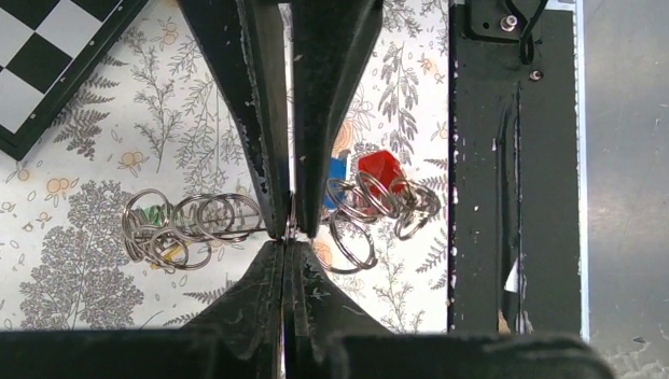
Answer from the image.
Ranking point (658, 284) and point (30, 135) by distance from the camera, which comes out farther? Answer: point (658, 284)
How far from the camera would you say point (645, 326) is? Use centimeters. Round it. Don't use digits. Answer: forty-four centimetres
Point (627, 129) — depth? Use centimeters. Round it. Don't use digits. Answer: forty-six centimetres
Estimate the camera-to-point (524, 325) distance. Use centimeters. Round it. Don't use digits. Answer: forty-one centimetres
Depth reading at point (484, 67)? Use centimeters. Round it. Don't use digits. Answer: forty-three centimetres
